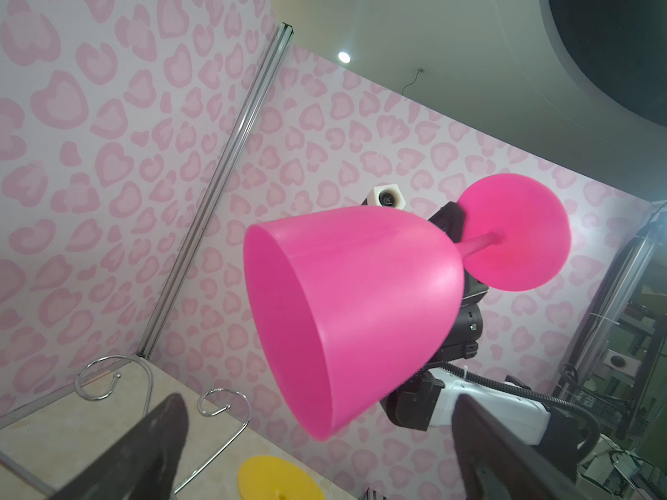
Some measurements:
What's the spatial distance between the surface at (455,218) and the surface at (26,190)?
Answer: 55.1 centimetres
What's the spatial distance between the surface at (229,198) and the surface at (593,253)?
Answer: 96.1 centimetres
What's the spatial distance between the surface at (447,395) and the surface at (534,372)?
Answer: 56.9 centimetres
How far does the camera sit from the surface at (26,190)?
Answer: 36.8 centimetres
